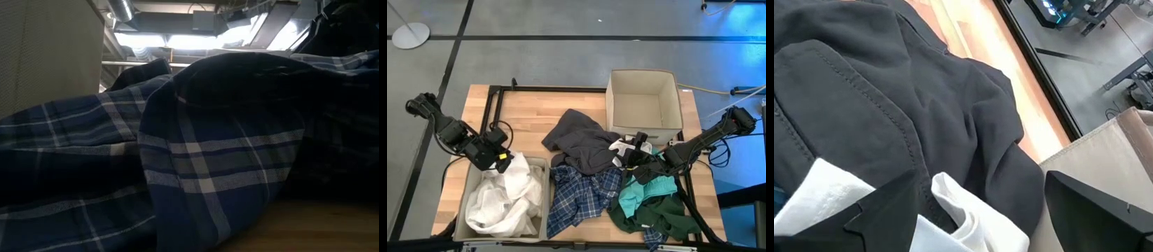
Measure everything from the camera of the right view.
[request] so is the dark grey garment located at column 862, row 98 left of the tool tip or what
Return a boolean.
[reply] true
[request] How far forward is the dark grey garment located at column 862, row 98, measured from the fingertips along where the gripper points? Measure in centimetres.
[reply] 5.3 cm
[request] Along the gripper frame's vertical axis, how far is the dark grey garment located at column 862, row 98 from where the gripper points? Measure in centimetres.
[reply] up by 2.4 cm
